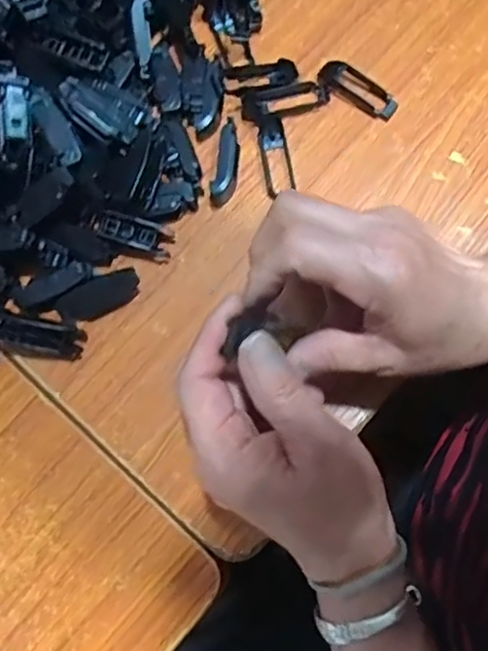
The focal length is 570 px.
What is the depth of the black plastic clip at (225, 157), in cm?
36.3
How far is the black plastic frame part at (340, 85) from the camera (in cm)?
37.6
